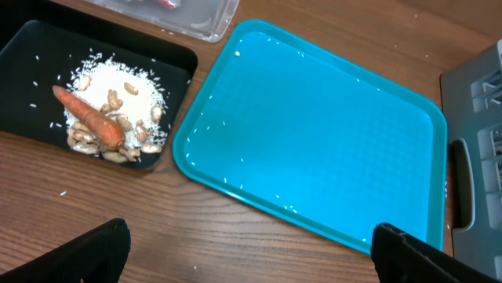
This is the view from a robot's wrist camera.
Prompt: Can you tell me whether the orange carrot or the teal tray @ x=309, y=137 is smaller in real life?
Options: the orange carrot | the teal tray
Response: the orange carrot

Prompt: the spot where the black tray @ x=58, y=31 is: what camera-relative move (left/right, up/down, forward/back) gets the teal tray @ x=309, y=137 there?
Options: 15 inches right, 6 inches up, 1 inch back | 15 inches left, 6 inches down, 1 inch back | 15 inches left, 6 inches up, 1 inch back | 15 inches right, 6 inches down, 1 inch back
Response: 15 inches left, 6 inches up, 1 inch back

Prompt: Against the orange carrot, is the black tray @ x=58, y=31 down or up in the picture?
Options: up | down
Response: up

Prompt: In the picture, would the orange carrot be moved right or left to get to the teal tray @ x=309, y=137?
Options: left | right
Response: right

